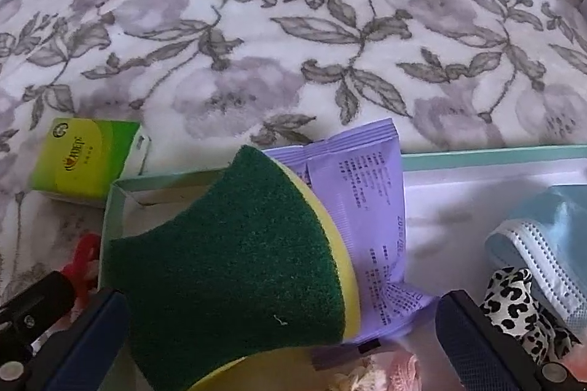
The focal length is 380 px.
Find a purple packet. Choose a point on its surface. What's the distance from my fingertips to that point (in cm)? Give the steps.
Where the fingertips would meet: pixel (282, 285), depth ≈ 12.9 cm
Purple packet: pixel (352, 171), depth ≈ 15.6 cm
Forward = object depth − fingertip depth = 15.6 − 12.9 = 2.7 cm
Right of the fingertips ≈ 3.0 cm
Down from the fingertips ≈ -4.1 cm
Distance = √(forward² + right² + down²) = √(2.7² + 3.0² + (-4.1)²) = 5.8 cm
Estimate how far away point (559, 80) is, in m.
0.214
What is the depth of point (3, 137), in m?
0.231
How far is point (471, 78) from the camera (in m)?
0.218
